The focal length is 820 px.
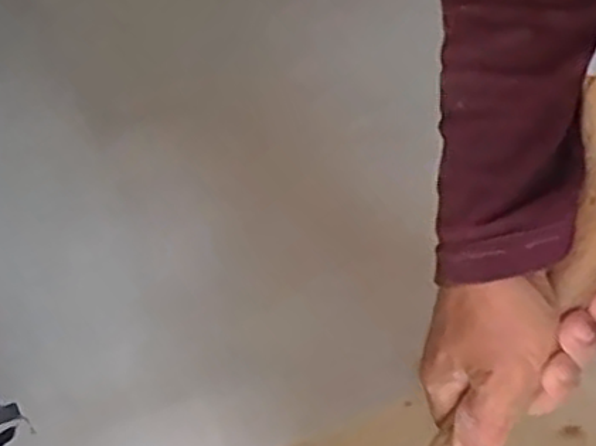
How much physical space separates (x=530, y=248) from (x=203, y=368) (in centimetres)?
94.2

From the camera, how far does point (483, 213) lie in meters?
0.401

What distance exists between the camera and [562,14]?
407mm

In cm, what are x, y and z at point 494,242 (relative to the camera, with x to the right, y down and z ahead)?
(9.0, 0.9, 39.6)

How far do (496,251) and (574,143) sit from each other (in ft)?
0.217

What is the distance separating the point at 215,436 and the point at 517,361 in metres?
0.829

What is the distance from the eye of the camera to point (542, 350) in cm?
39.8

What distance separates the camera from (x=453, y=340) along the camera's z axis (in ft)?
1.349

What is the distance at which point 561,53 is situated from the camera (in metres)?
0.413

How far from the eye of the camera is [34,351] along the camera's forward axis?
132.8cm

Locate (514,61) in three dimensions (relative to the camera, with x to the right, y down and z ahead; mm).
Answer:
(101, -76, 407)

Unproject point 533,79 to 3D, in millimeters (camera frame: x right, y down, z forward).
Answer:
(109, -67, 405)

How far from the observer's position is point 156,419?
116.0cm

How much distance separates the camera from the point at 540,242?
15.61 inches

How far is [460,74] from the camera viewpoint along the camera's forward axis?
16.31 inches

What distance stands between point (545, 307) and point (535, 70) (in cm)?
11.2

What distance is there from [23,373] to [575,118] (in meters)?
1.109
